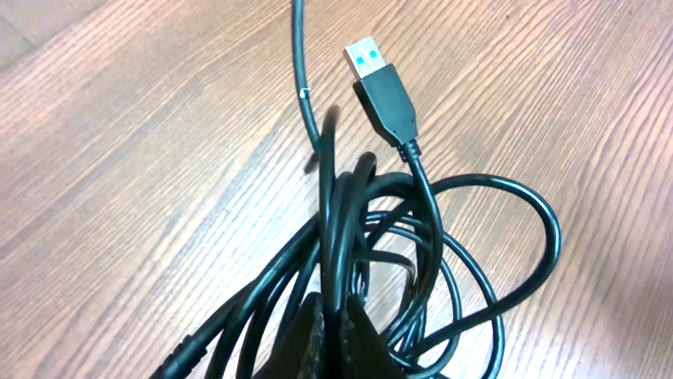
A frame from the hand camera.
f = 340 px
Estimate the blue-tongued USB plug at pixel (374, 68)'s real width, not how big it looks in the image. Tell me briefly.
Around 16 mm, I'd say.

